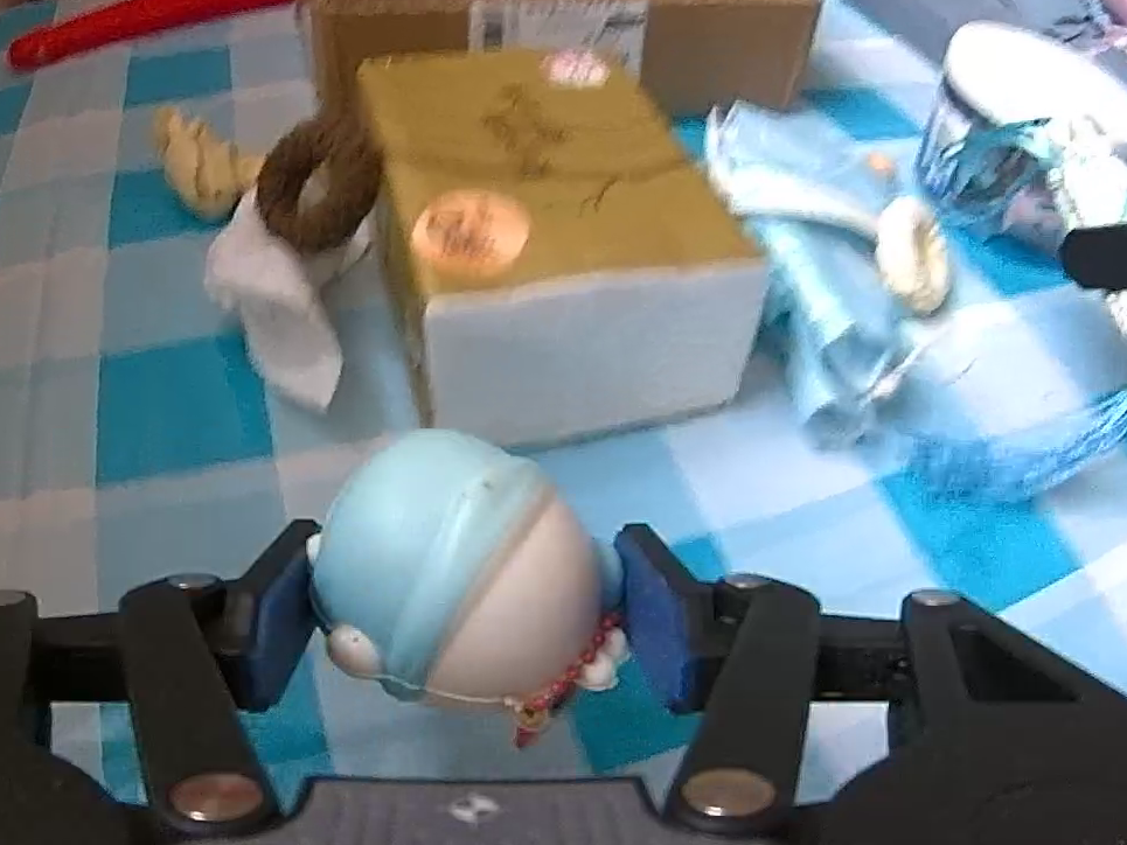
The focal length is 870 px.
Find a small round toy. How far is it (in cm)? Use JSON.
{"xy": [459, 585], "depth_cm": 11.5}
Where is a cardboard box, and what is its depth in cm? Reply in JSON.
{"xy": [570, 274], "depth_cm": 21.4}
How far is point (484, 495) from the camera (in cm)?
12.1
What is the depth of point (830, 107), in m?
0.412
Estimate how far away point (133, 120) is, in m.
0.386
